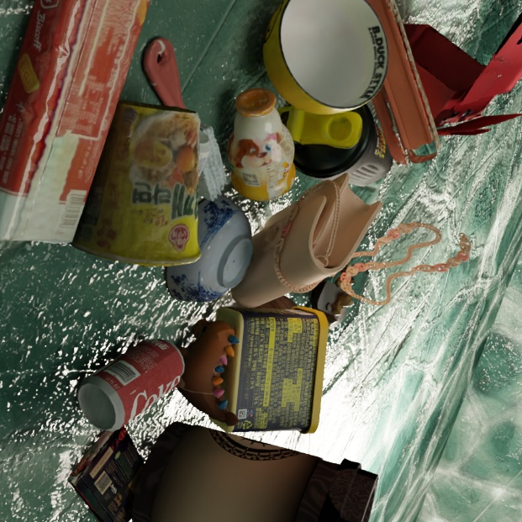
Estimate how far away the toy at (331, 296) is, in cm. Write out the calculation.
Opposite edges: (320, 282), (343, 319)
Real size across the view ≈ 6.1 cm
Size in pixels = √((343 - 320)² + (319 - 282)²) = 44 px
Focal length ≈ 770 px
Depth = focal length · real size / size in pixels = 770 · 6.1 / 44 = 106.8 cm
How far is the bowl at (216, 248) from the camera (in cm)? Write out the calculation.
Opposite edges: (229, 199), (177, 299)
Real size across the view ≈ 11.0 cm
Size in pixels = √((229 - 177)² + (299 - 199)²) = 113 px
Depth = focal length · real size / size in pixels = 770 · 11.0 / 113 = 75.0 cm
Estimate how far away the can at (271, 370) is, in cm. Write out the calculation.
Opposite edges: (271, 308), (271, 431)
Real size across the view ≈ 13.3 cm
Size in pixels = 431 - 308 = 123 px
Depth = focal length · real size / size in pixels = 770 · 13.3 / 123 = 83.3 cm
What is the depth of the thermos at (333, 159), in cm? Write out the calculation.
Opposite edges: (299, 172), (380, 133)
Real size across the view ≈ 9.8 cm
Size in pixels = √((380 - 299)² + (172 - 133)²) = 90 px
Depth = focal length · real size / size in pixels = 770 · 9.8 / 90 = 83.8 cm
